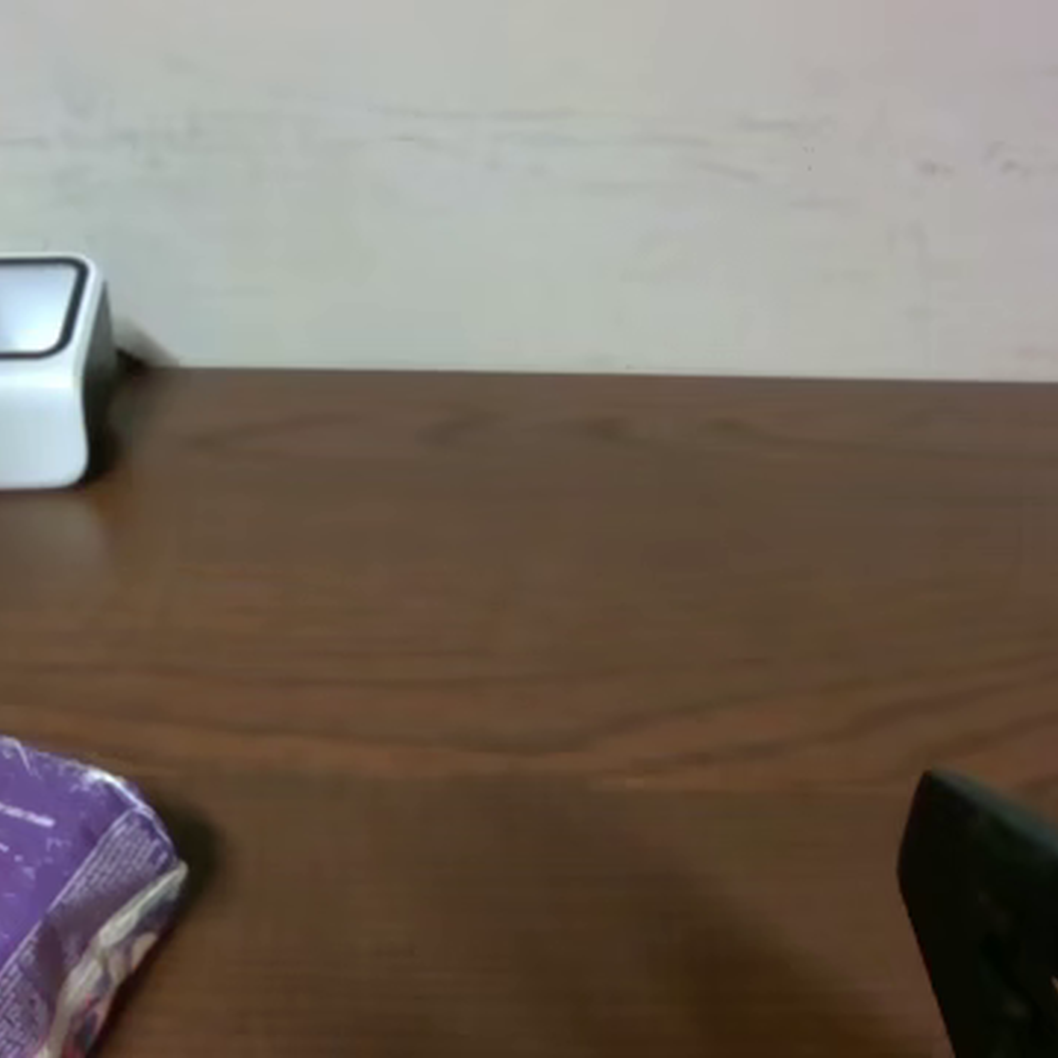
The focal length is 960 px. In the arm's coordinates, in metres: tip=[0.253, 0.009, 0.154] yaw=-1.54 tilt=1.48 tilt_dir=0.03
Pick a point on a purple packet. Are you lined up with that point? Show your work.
Purple packet: pixel (66, 871)
Where the gripper would land, going straight down: below the picture
Gap right in the picture ≈ -0.080 m
Gap up in the picture ≈ 0.086 m
Picture right, in the arm's axes = (cos(yaw), sin(yaw)) = (cos(-1.54), sin(-1.54)) = (0.031, -1.000)
Picture up, in the arm's axes = (-sin(yaw), cos(yaw)) = (1.000, 0.031)
Move = gap right × picture right + gap up × picture up = -0.080 × (0.031, -1.000) + 0.086 × (1.000, 0.031) = (0.084, 0.083) m
Goal = tip + move = (0.253, 0.009) + (0.084, 0.083) = (0.337, 0.092) m
Length of the move = √(0.084² + 0.083²) = 0.118 m
Lined up (within 0.02 m)? 0.118 ≥ 0.02, so no
